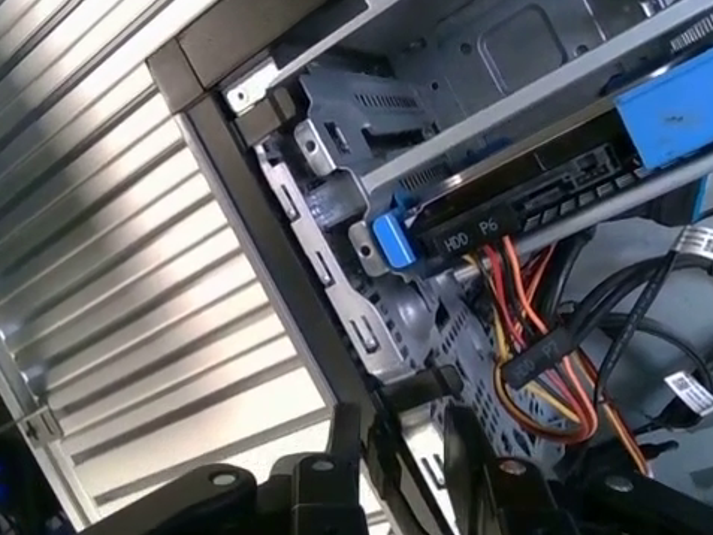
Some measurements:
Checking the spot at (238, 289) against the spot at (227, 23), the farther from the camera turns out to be the spot at (238, 289).
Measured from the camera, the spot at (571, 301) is 31.5cm away.
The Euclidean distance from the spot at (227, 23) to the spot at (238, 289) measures 25.0cm.
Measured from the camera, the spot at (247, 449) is 42.2cm away.
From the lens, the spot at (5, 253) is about 46.2cm away.
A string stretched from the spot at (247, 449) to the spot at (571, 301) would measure 24.6cm.
